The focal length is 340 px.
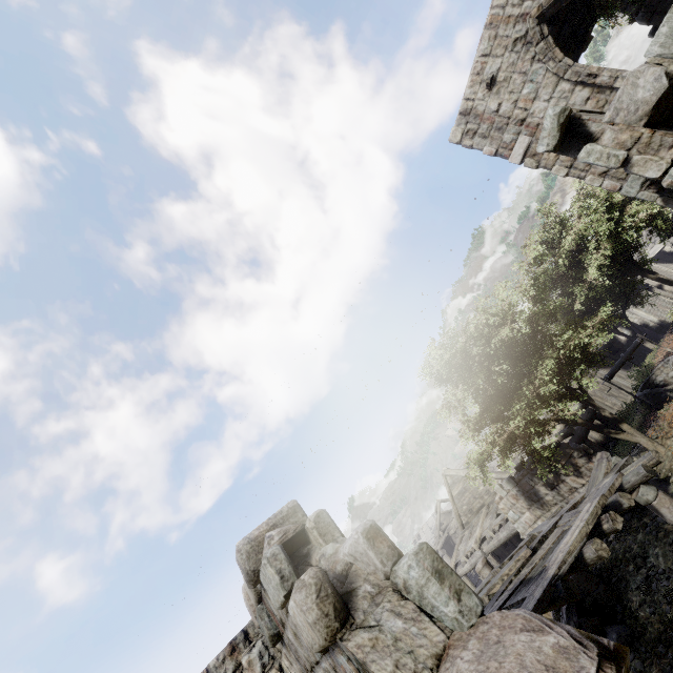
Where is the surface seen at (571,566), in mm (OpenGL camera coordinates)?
(4008, -3918, -5738)

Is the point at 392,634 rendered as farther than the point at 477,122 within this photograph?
No

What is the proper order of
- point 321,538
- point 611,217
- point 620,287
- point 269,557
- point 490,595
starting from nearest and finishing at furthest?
point 269,557 → point 321,538 → point 490,595 → point 611,217 → point 620,287

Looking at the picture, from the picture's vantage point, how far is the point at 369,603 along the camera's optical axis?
2.29 m

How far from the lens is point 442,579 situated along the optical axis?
2.01m

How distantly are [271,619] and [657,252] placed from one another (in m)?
51.5

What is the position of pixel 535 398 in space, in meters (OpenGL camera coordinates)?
(6.82, -2.11, -11.52)

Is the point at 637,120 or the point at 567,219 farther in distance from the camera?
the point at 567,219

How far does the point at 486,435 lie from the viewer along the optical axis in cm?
1222

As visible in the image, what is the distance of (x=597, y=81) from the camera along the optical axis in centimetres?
790

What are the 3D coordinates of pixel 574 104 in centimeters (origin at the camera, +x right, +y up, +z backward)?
(594, 579, -840)

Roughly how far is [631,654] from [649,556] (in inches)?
94.0

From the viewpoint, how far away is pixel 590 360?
1231cm

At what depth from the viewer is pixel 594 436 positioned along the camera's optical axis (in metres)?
19.6

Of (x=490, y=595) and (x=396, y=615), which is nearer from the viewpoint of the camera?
(x=396, y=615)

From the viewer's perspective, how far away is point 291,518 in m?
3.74

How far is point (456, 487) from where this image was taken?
72.7ft

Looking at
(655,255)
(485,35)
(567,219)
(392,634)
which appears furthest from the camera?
(655,255)

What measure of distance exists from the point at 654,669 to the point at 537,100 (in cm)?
1330

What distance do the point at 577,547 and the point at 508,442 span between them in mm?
5379

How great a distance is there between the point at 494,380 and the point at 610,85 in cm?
818

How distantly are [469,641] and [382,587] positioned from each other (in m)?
0.71

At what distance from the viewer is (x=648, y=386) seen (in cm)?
1343
